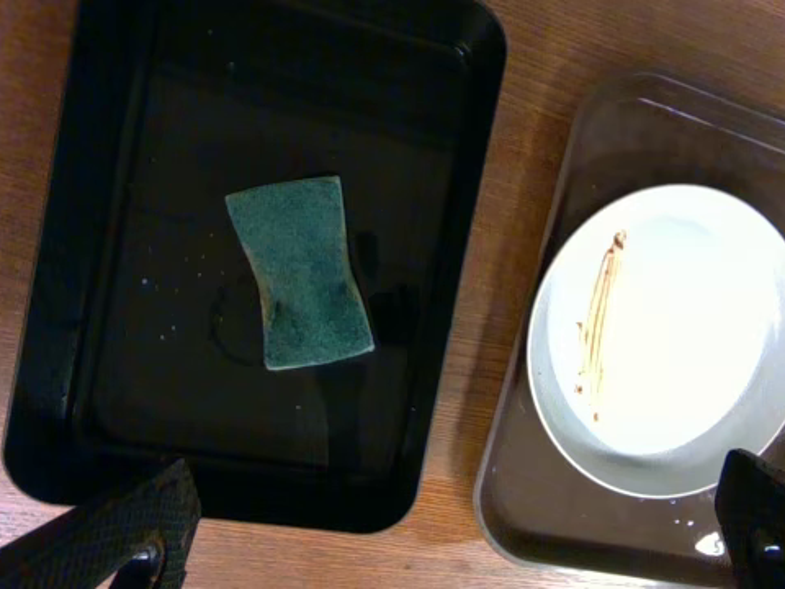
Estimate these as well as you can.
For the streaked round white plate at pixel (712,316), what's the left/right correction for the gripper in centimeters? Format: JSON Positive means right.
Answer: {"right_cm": 16.1}
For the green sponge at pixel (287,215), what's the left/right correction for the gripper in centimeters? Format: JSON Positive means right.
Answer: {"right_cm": -8.3}
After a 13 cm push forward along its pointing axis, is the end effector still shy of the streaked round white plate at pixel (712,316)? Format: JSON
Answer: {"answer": true}
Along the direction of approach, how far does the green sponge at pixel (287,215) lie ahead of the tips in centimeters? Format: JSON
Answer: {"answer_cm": 17.5}
